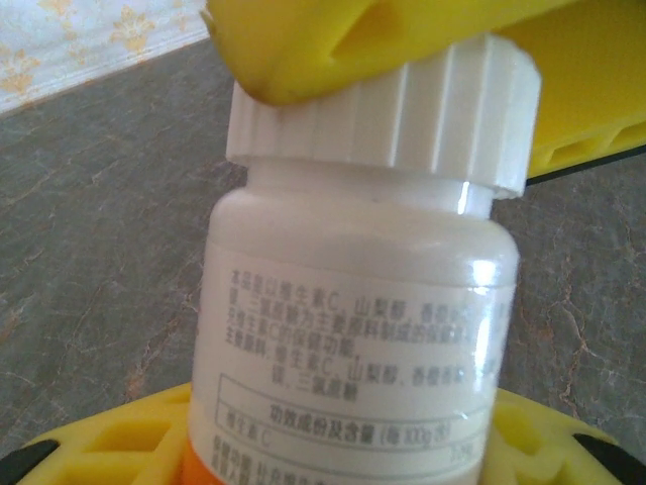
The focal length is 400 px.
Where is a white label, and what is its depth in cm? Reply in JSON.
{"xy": [335, 378], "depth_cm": 5.0}
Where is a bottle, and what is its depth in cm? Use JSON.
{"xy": [359, 283], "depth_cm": 4.9}
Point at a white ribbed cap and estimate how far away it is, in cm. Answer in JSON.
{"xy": [451, 115], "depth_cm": 5.1}
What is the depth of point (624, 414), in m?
0.255
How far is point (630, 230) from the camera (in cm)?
36.7
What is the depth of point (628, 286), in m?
0.324
